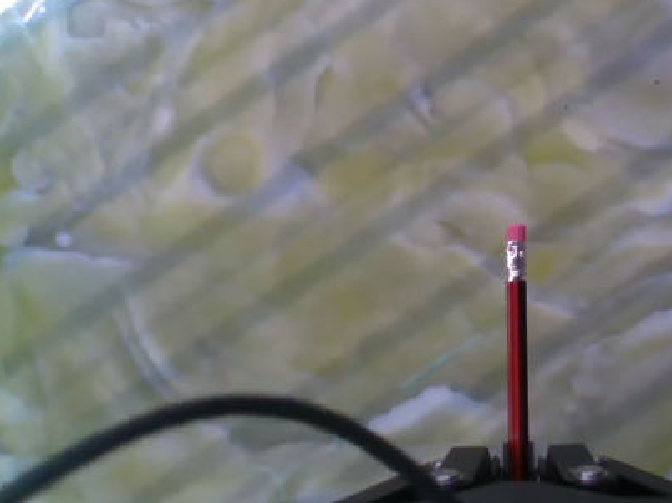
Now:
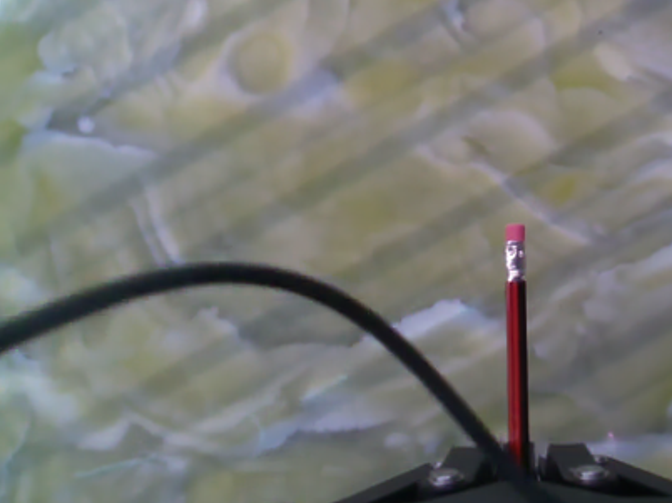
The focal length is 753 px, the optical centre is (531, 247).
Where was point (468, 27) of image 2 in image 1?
[435, 112]
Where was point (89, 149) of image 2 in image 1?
[68, 263]
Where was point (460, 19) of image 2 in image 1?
[426, 105]
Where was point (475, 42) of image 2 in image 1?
[442, 127]
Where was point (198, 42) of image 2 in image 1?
[167, 149]
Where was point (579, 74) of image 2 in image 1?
[548, 150]
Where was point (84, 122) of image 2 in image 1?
[61, 237]
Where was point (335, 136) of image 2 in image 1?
[310, 231]
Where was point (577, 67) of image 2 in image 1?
[545, 143]
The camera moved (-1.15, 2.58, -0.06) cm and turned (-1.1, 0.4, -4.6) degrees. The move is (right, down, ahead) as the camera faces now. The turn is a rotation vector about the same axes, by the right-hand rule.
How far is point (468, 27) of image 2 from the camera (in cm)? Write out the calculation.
In image 1: (435, 112)
Lens distortion: small
Corrected for the turn = (435, 112) rotated by (1.1, -0.4, 4.6) degrees = (441, 89)
Shift in y = 89 - 27 = 62 px
Pixels from centre = 89 - 247 = -158 px
Depth = (focal length * move down - pixels from centre * move ahead) / shift = (753 * 2.58 - (-158) * (-0.06)) / 62 = (1942.74 - 9.48) / 62 = 1933.26 / 62 = 31.2 cm
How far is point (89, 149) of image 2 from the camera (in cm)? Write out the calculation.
In image 1: (68, 263)
Lens distortion: small
Corrected for the turn = (68, 263) rotated by (1.1, -0.4, 4.6) degrees = (61, 211)
Shift in y = 211 - 149 = 62 px
Pixels from centre = 211 - 247 = -36 px
Depth = (focal length * move down - pixels from centre * move ahead) / shift = (753 * 2.58 - (-36) * (-0.06)) / 62 = (1942.74 - 2.16) / 62 = 1940.58 / 62 = 31.3 cm
